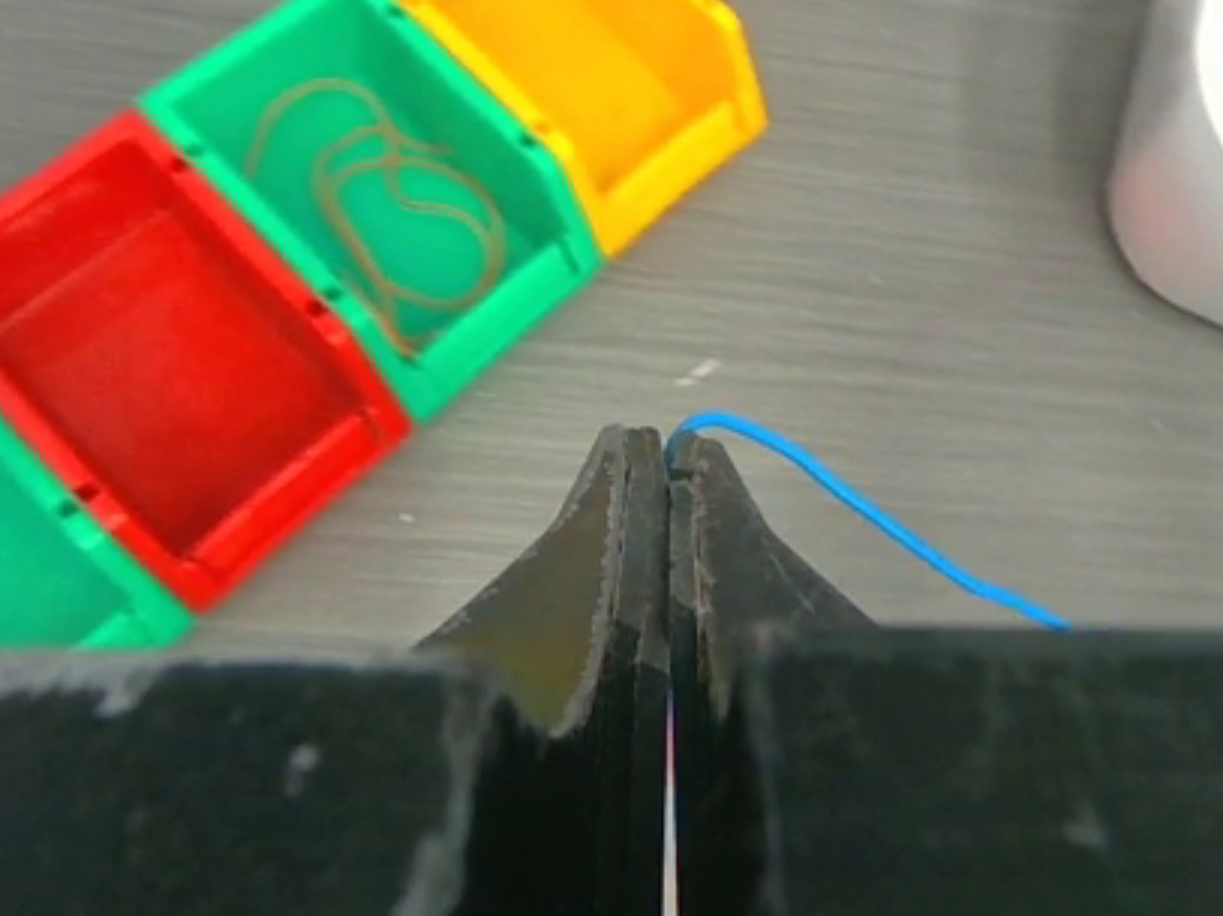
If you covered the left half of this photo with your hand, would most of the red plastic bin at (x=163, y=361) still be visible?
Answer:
No.
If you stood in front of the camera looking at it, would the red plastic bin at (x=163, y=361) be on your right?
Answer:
Yes.
